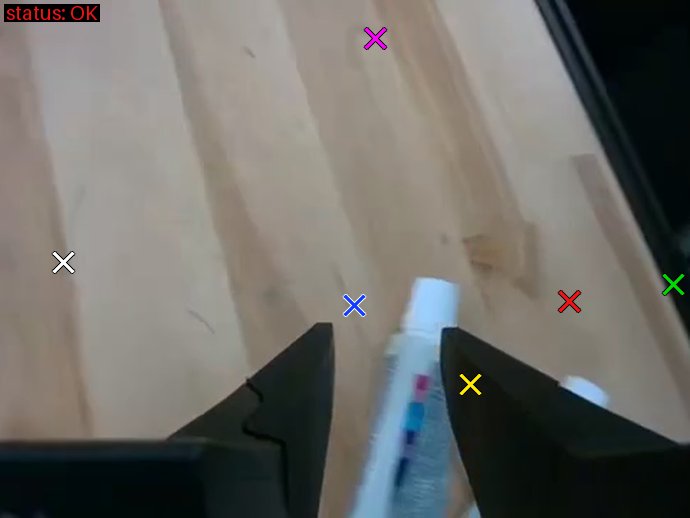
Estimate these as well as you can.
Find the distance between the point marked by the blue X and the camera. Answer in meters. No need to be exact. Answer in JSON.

{"result_m": 0.16}

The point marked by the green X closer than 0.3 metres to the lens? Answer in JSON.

{"result": true}

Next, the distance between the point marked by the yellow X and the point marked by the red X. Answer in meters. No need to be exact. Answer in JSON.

{"result_m": 0.12}

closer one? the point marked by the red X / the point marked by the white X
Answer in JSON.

{"result": "point marked by the white X"}

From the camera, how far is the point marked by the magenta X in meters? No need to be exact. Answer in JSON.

{"result_m": 0.20}

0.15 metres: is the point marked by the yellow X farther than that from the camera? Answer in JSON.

{"result": false}

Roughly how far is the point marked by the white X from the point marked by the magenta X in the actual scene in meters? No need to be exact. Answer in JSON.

{"result_m": 0.15}

